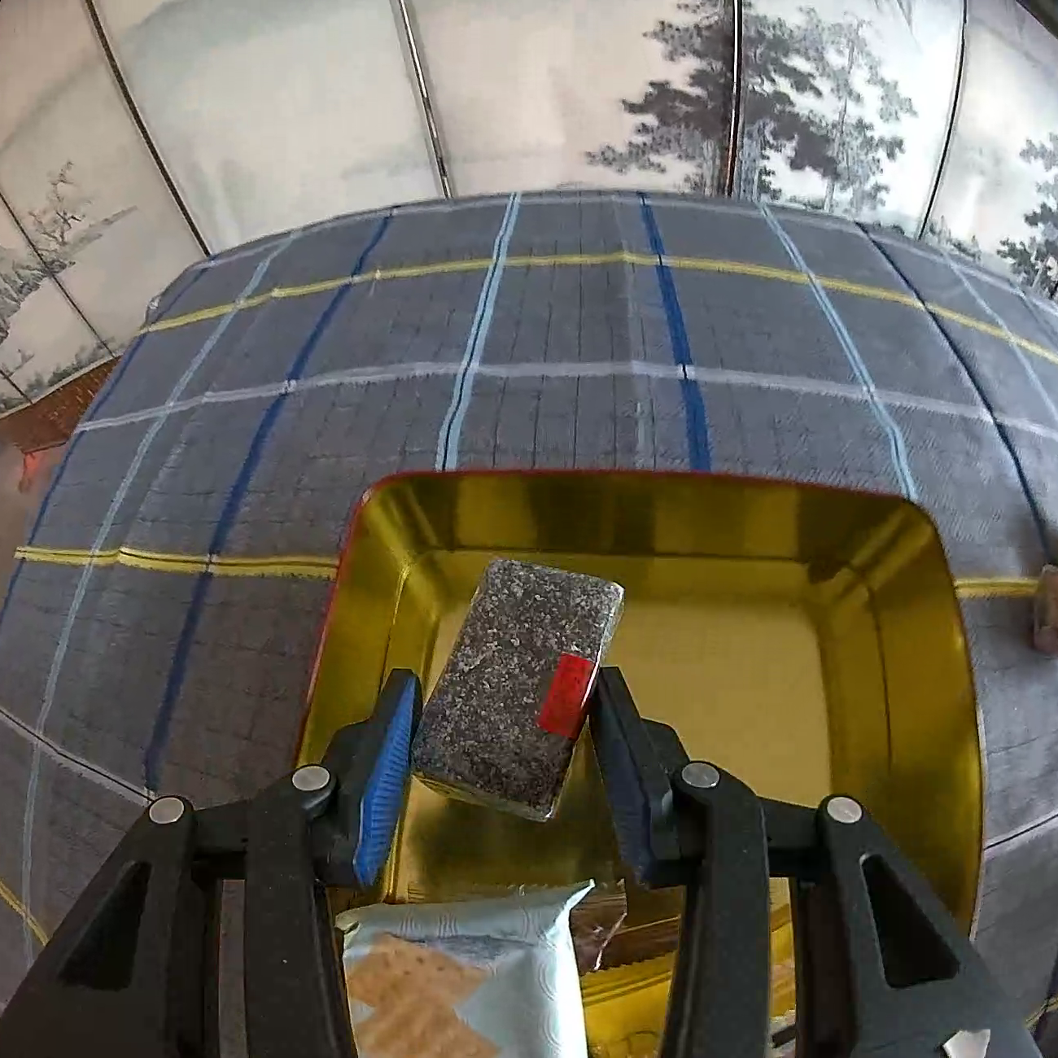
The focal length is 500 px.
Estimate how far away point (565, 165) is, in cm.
64.4
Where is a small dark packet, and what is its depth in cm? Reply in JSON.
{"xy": [506, 706], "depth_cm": 10.1}
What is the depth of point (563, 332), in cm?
23.3
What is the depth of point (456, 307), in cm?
25.5
